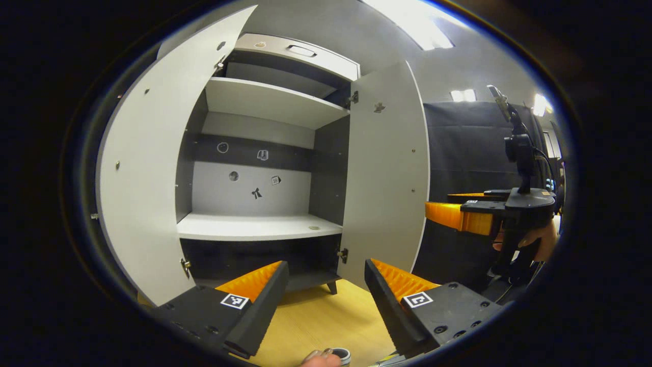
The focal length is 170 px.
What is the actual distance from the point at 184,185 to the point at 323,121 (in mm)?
585

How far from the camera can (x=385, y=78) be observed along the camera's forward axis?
370 mm

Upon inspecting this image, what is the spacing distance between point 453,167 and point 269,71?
99.4 cm

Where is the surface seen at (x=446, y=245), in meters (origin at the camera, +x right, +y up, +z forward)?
(0.842, -0.474, 0.827)

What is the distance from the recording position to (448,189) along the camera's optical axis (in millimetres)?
660

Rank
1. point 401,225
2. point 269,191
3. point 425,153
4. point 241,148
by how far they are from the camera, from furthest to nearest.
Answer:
1. point 269,191
2. point 241,148
3. point 401,225
4. point 425,153

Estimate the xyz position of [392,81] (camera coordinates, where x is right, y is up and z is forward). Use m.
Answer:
(0.196, 0.344, 0.352)

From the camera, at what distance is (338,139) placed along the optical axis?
1.904 ft

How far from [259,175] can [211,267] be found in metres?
0.456

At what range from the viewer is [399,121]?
346mm

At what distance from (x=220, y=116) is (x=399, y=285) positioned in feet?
2.445

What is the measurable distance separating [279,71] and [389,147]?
0.525 meters

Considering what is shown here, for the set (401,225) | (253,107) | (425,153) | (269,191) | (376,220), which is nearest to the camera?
(425,153)

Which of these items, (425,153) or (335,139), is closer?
(425,153)

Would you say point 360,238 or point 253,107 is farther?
point 253,107

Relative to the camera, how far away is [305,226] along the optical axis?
1.671 ft

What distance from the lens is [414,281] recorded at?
0.087 meters

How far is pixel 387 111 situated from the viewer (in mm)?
376

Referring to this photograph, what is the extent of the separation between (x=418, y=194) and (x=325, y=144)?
1.509 feet

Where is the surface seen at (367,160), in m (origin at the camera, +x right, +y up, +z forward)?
(0.118, 0.079, 0.437)

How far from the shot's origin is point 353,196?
0.476 m

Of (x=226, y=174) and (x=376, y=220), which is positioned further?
(x=226, y=174)

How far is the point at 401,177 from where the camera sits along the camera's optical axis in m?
0.343
